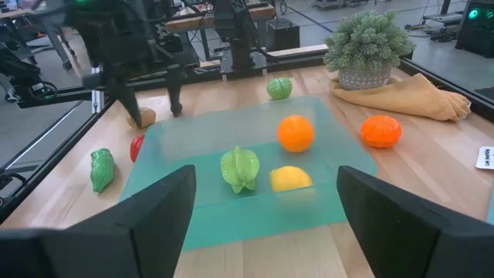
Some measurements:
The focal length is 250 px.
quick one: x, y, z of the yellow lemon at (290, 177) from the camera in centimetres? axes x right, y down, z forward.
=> 5.2, 4.7, 29.2
